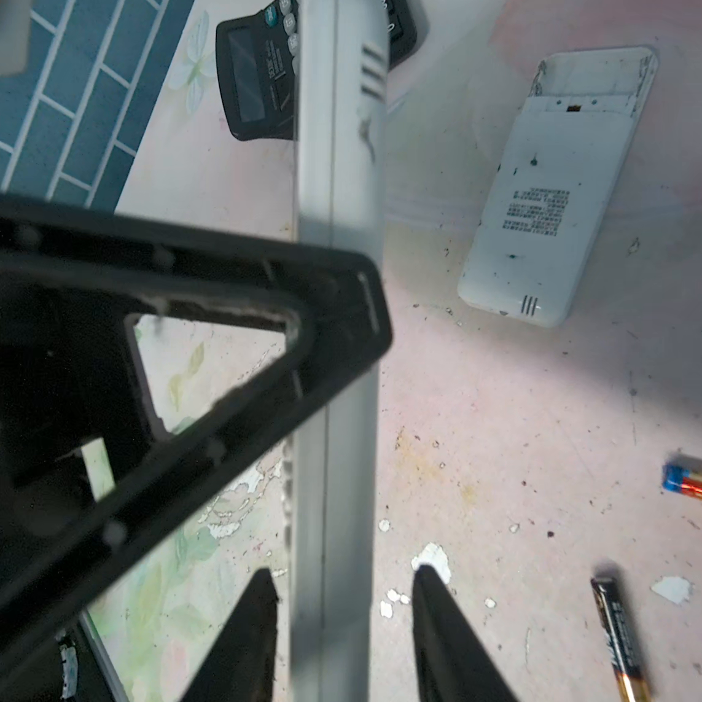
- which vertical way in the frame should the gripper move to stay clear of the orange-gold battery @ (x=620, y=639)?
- Up
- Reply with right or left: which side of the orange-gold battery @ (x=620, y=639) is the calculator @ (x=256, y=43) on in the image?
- Left
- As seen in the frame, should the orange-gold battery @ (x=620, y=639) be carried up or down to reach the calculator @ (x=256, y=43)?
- Up
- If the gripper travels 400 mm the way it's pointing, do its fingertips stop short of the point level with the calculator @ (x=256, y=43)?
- No
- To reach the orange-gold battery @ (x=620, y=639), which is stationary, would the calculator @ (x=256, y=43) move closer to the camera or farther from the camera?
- Closer
